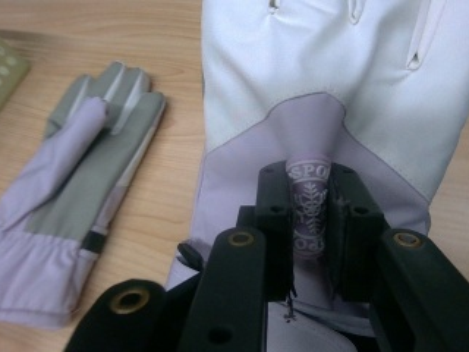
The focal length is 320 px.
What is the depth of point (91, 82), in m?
0.33
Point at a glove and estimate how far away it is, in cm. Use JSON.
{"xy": [28, 258], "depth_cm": 23.9}
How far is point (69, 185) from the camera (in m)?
0.26
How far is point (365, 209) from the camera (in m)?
0.08
